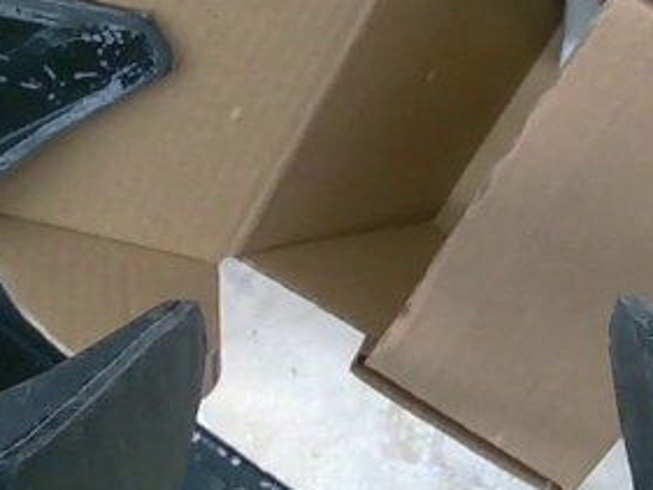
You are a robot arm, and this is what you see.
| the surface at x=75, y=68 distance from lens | 183 mm |
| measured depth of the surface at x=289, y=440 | 378 mm |
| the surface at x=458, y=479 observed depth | 332 mm |
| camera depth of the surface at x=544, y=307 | 200 mm |
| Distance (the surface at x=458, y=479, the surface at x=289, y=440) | 78 mm |
